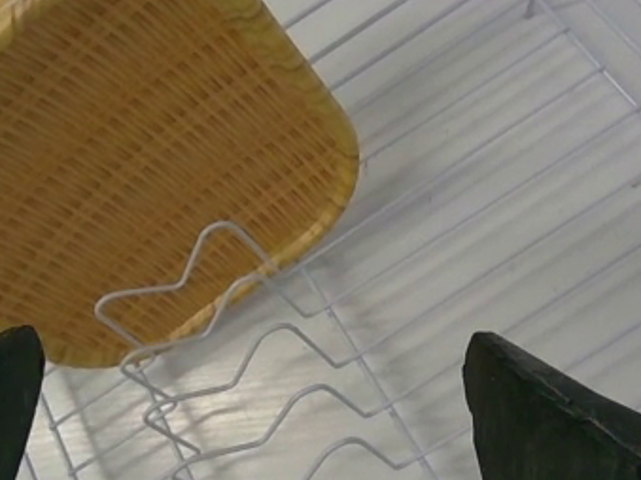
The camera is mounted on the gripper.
Operator: What is the distance between the camera and the rounded-square plate at (91, 146) in cm? Reply in plain English.
Robot: 30.2cm, roughly.
Operator: Estimate the camera's range to the spot at (174, 8). I need it in cm. Reply in plain English.
Robot: Looks like 27.4cm.
Operator: What depth does the camera see the spot at (303, 99) at in cm? Reply in plain English.
Robot: 32.6cm.
Operator: What depth would a depth sensor at the camera report for the spot at (590, 394) in cm? Reply in plain English.
Robot: Roughly 10.7cm.
Operator: Quick one: the spot at (190, 91) or the spot at (545, 239), which is farther out from the camera? Reply in plain English.
Robot: Probably the spot at (545, 239).
Operator: Need to know if the spot at (239, 150) is further from the camera than the spot at (63, 386). Return a boolean.
Robot: False
Operator: Please estimate how far the spot at (303, 99) lies from the rounded-square plate at (91, 146). I need it in cm. Reply in plain English.
Robot: Estimated: 9.3cm.
